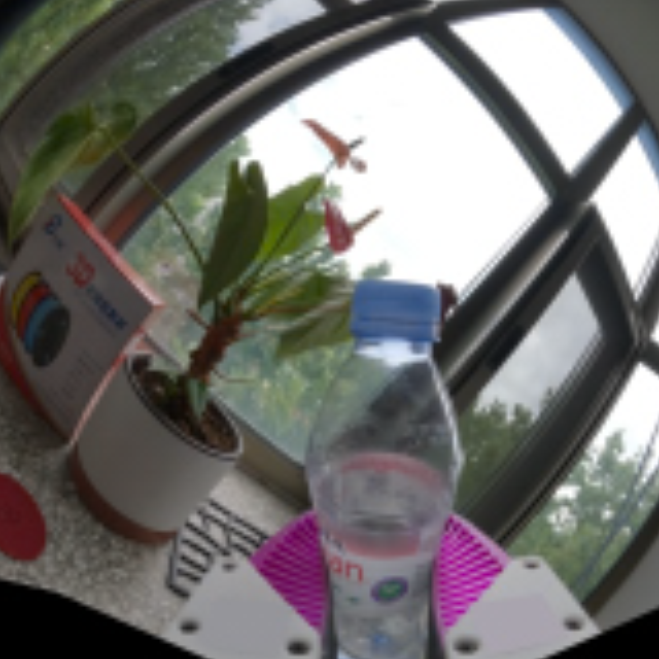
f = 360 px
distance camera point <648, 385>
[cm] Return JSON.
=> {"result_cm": 91.2}
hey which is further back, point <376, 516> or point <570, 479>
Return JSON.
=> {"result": "point <570, 479>"}
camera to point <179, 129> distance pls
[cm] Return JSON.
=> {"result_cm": 54.1}
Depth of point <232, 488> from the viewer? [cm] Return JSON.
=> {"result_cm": 61.4}
